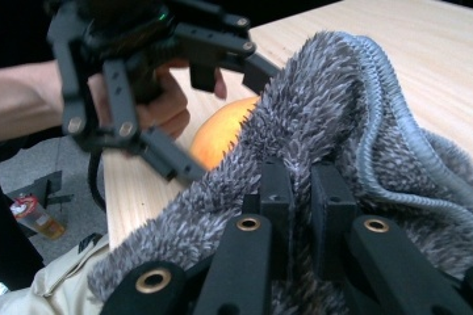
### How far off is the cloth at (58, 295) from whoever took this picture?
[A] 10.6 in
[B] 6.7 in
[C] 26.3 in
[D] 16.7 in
A

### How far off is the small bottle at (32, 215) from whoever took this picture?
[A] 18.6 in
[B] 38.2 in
B

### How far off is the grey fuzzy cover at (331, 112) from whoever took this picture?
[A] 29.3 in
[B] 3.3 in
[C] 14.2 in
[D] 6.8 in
B

